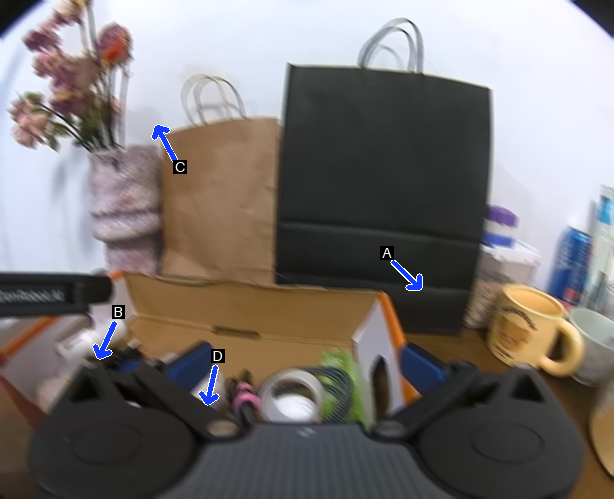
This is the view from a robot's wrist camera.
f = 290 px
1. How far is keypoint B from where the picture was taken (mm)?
Approximately 249 millimeters.
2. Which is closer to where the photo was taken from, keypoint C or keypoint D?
Keypoint D.
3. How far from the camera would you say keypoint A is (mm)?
Approximately 331 millimeters.
